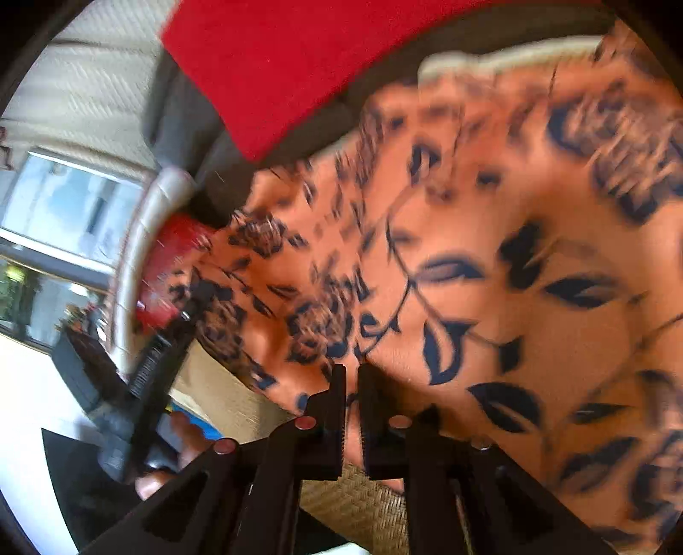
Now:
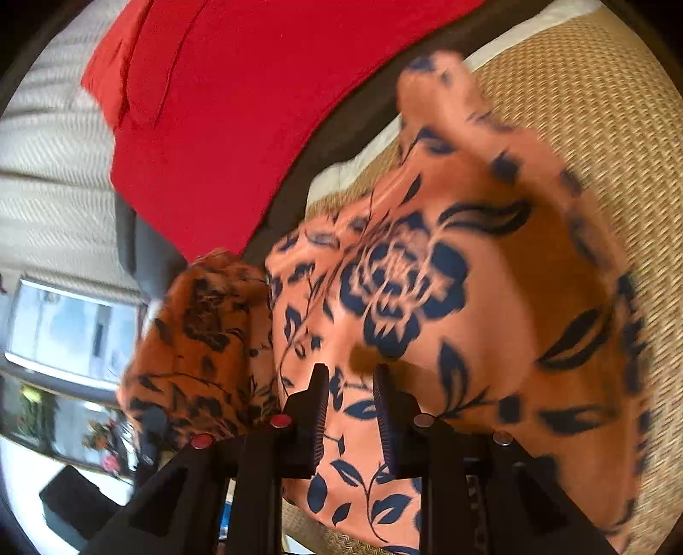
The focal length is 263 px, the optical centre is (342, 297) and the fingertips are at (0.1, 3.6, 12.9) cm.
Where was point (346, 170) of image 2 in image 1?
[477, 59]
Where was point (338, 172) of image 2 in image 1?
[466, 58]
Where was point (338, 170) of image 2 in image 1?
[465, 57]
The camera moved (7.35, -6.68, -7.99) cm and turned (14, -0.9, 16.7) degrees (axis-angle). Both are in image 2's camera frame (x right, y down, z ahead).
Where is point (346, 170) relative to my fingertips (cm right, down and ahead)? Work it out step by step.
Same point in image 1: (477, 59)
Lens distortion: too large to triangulate
Depth by eye ≈ 28.1 cm
Right of the camera ≈ 0.5 cm
Down from the camera ≈ -14.8 cm
From the fingertips = (right, down, depth) - fingertips = (0.5, -14.8, 28.1) - (0.1, 3.6, 12.9) = (0.4, -18.4, 15.2) cm
Is that point where the fingertips would close? no
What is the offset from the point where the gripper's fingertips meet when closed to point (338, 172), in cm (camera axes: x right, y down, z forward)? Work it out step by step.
Same point in image 1: (466, 58)
Lens distortion: too large to triangulate
Depth by eye ≈ 29.3 cm
Right of the camera ≈ -0.4 cm
Down from the camera ≈ -15.2 cm
From the fingertips = (right, down, depth) - fingertips = (-0.4, -15.2, 29.3) - (0.1, 3.6, 12.9) = (-0.5, -18.8, 16.4) cm
Is that point where the fingertips would close? no
